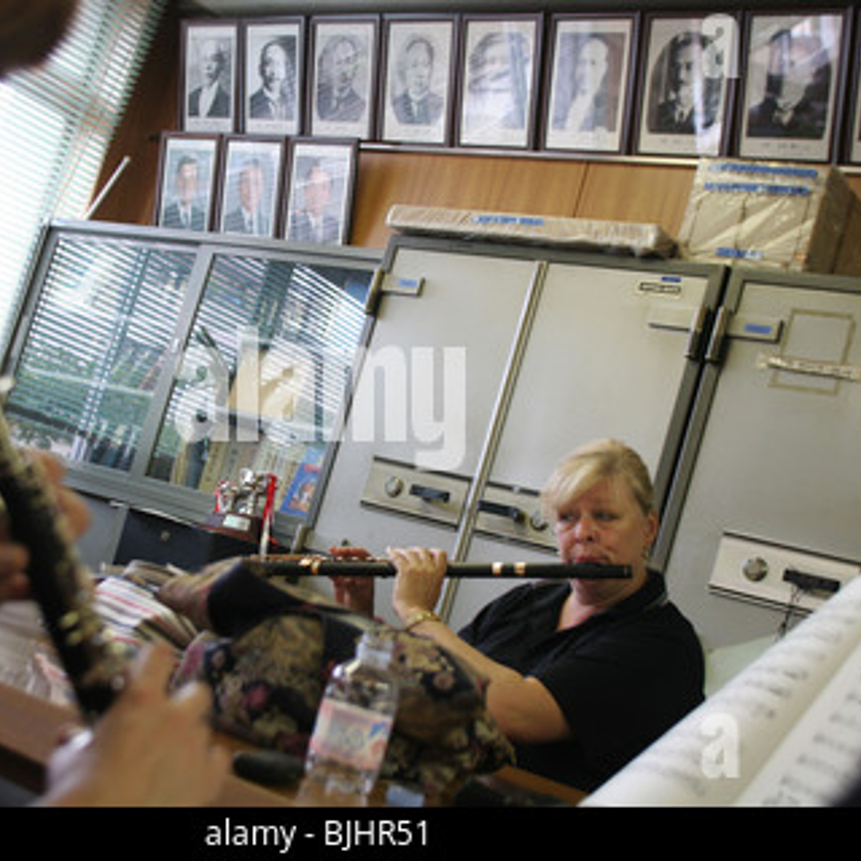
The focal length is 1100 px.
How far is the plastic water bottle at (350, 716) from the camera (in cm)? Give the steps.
Endpoints: (381, 626), (332, 804)
True span ≈ 18.8 cm
Span in pixels = √((381 - 332)² + (804 - 626)²) = 185 px
Distance = focal length · true span / span in pixels = 1100 · 18.8 / 185 = 111.8 cm
